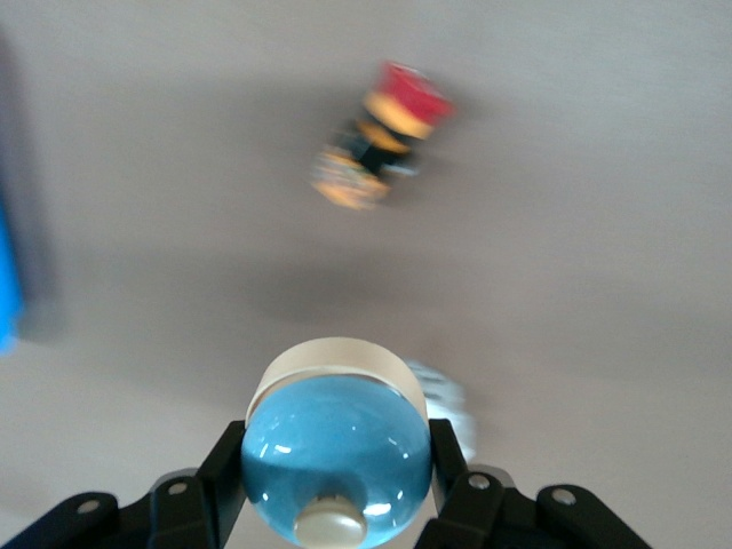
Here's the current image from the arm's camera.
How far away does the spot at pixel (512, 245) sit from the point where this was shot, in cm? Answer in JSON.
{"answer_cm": 27}

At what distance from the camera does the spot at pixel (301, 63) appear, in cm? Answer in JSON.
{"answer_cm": 26}

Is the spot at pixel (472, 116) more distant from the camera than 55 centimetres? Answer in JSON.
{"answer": false}

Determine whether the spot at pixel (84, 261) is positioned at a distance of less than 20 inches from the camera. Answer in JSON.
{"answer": true}

